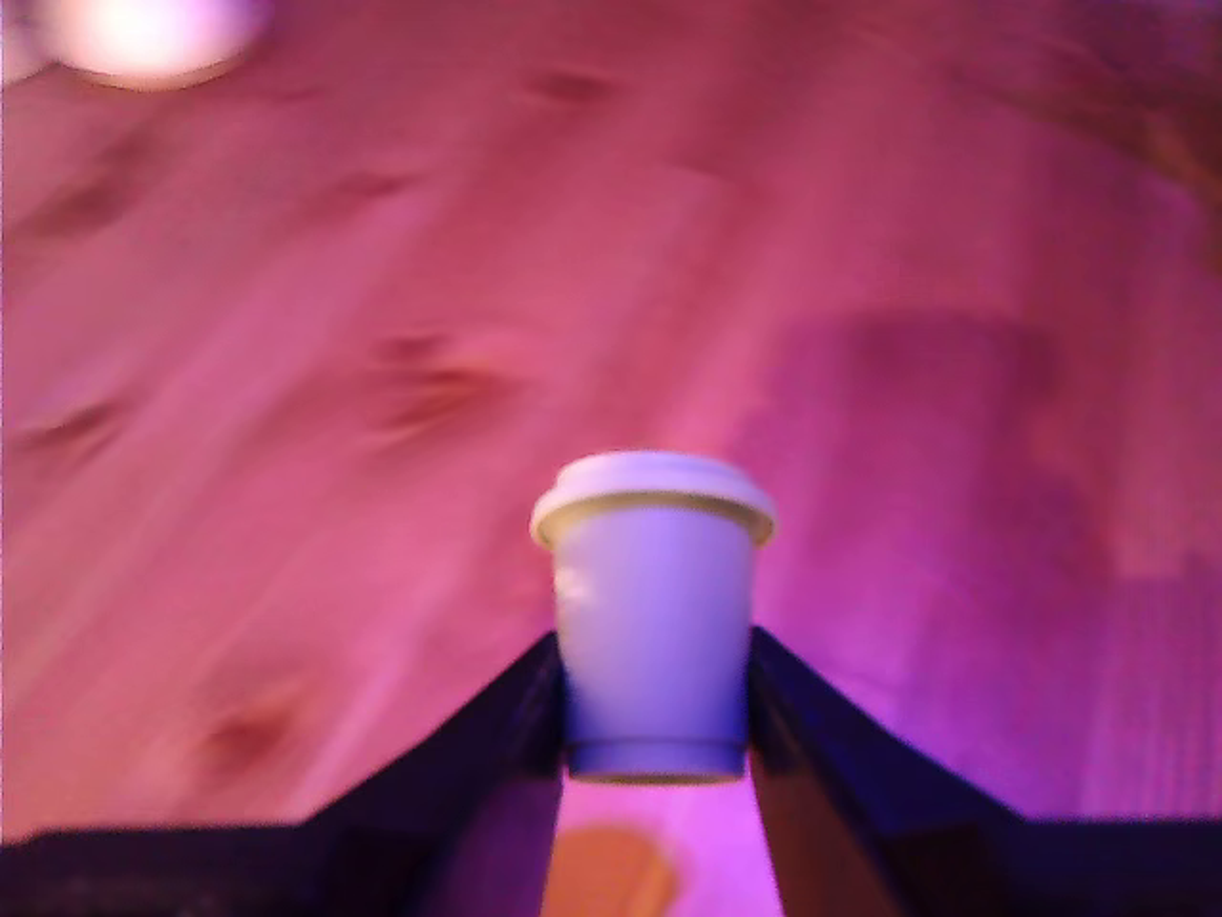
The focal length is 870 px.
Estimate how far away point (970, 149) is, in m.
0.376
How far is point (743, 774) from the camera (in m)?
0.115
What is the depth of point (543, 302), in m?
0.343
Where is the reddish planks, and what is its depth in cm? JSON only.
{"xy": [287, 327], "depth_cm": 34.8}
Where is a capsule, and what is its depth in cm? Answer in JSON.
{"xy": [655, 614], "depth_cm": 11.5}
